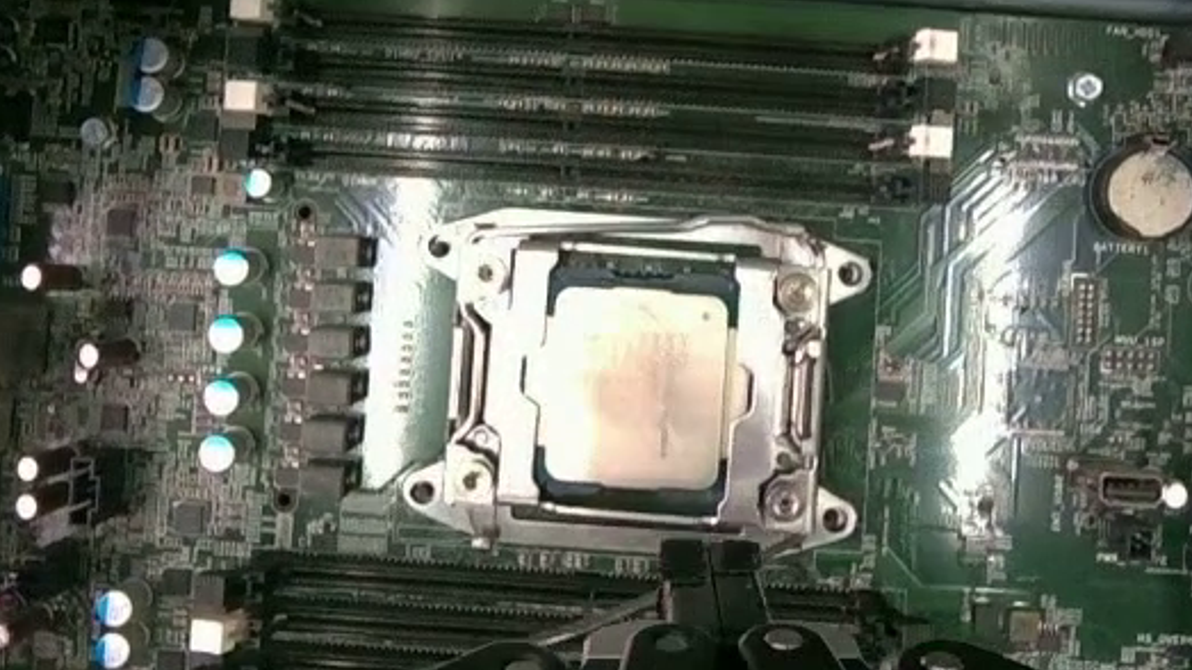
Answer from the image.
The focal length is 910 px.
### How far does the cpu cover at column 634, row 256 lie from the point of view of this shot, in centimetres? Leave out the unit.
20.6

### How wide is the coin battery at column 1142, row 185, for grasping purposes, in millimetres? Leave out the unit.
24

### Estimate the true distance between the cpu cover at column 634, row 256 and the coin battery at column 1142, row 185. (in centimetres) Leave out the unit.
11.6

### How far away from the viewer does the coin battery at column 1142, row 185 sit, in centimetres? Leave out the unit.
20.2

